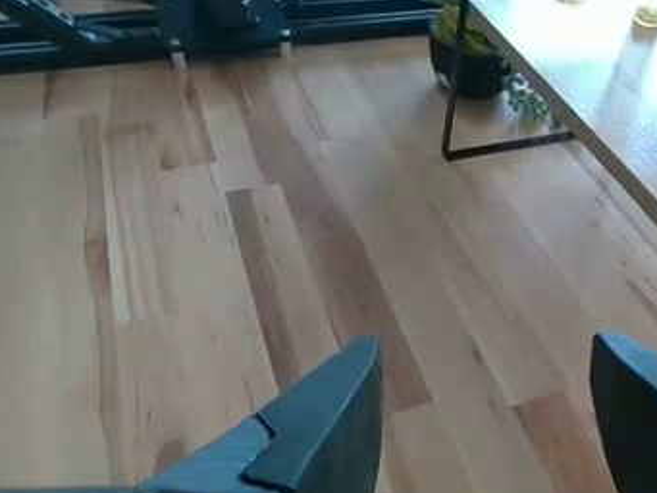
1. distance the surface at (430, 207) and the surface at (388, 122)
Use cm. A rough figure will do.
12 cm
2. depth from camera for the surface at (388, 122)
Use cm. A rough figure will do.
59 cm from the camera.
3. Where along the depth axis is the surface at (357, 14), counting from the camera? Use cm. A rough figure will do.
About 72 cm.
4. Is the surface at (286, 122) at less than 35 cm from the camera? Answer yes or no.
No.
